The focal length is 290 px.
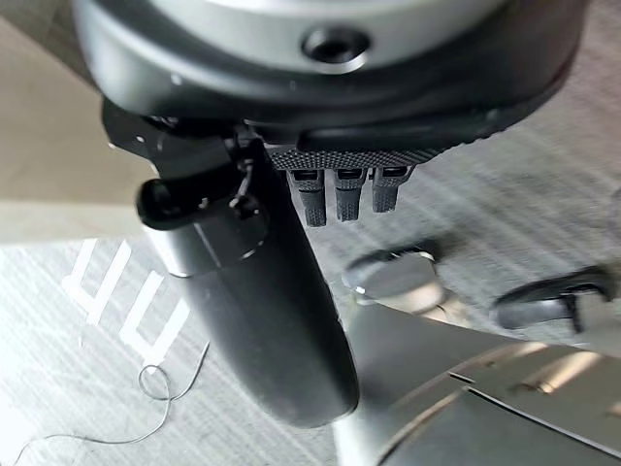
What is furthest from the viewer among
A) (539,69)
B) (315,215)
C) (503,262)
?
(503,262)

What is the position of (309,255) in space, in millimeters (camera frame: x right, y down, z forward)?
(-1, 3, 78)

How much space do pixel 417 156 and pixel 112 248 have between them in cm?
89.0

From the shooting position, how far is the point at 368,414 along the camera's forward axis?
136 millimetres

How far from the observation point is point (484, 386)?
121 millimetres

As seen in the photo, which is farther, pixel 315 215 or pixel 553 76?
pixel 315 215

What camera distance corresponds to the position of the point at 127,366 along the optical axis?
0.792 metres

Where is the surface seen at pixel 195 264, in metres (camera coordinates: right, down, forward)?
(-0.024, 0.004, 0.061)

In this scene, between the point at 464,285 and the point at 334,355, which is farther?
the point at 464,285

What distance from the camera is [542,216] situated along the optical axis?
1.564 feet

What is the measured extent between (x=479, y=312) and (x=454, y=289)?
5.6 cm

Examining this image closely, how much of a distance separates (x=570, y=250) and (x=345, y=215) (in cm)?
49.7

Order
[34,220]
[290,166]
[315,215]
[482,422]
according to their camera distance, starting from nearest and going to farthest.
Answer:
[290,166] < [482,422] < [315,215] < [34,220]

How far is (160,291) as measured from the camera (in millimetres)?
734

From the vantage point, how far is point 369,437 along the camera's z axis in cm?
12.2

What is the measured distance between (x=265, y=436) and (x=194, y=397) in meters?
0.204

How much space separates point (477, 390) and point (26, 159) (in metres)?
0.424

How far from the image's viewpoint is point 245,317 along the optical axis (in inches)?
2.71

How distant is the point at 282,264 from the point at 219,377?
742 millimetres

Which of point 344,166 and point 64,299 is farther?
point 64,299

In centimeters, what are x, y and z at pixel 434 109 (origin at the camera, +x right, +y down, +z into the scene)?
(2.2, -2.4, 5.3)

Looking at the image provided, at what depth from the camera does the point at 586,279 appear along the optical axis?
1.521 feet

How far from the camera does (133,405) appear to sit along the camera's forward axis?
79.9 cm
